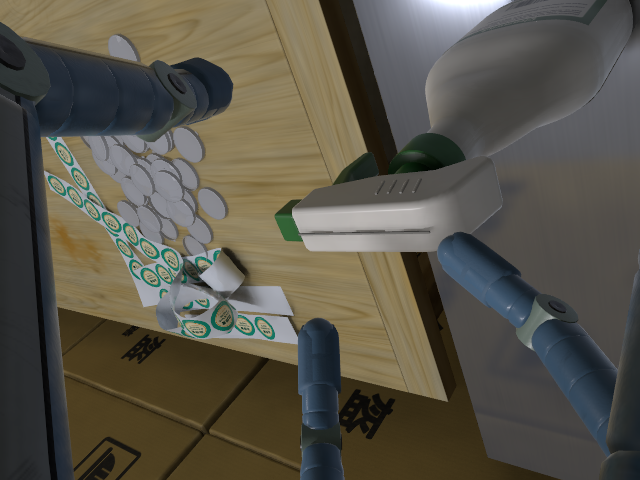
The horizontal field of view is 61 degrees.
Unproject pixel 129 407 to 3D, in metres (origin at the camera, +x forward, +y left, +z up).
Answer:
(1.177, 0.412, -0.363)

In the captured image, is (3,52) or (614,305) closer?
(3,52)

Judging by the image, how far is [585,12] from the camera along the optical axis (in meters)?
0.317

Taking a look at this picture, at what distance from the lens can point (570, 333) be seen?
143 millimetres

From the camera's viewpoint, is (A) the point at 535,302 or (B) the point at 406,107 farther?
(B) the point at 406,107

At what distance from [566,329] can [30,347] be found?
0.134m

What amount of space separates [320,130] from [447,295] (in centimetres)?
23.4

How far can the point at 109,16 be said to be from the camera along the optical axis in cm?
70.3

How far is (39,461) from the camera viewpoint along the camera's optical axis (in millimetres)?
42

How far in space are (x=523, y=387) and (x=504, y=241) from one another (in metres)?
0.203

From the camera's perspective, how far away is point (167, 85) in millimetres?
111

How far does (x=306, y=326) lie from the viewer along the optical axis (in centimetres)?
19.3

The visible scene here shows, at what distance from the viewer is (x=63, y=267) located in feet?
4.331

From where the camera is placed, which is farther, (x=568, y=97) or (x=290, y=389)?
(x=290, y=389)

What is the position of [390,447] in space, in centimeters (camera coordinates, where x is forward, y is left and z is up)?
(84.9, -11.0, -32.4)

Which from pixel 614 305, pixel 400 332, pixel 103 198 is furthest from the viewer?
pixel 103 198

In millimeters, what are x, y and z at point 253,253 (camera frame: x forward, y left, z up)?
(829, 101, -21)

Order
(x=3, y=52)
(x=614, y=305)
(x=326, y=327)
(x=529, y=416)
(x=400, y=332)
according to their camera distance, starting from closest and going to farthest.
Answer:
1. (x=3, y=52)
2. (x=326, y=327)
3. (x=614, y=305)
4. (x=529, y=416)
5. (x=400, y=332)

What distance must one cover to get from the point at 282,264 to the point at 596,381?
685 millimetres

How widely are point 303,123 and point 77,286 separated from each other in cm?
95.6

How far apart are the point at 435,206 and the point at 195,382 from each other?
104.6 cm

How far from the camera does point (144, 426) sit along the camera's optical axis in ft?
3.626

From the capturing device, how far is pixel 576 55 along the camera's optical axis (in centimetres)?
28.9
